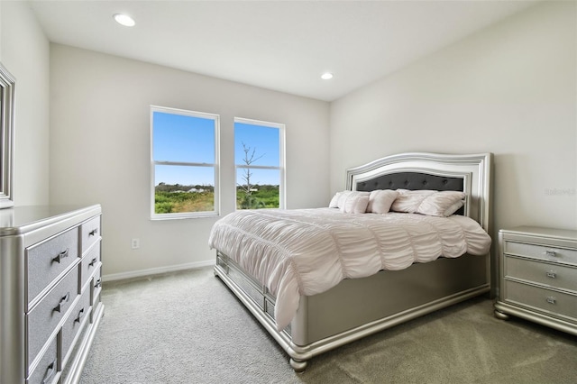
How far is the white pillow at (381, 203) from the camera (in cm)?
285.2
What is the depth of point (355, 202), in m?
2.936
